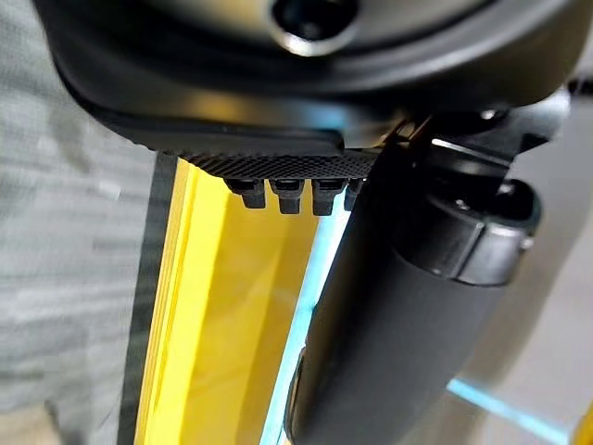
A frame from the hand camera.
The photo places the surface at (314, 390) at a depth of 8.2 cm.
Seen from the camera, the surface at (34, 192) lies at a depth of 53.6 cm.
The vector from the surface at (268, 154) to the surface at (369, 336) has a length of 5.2 cm.
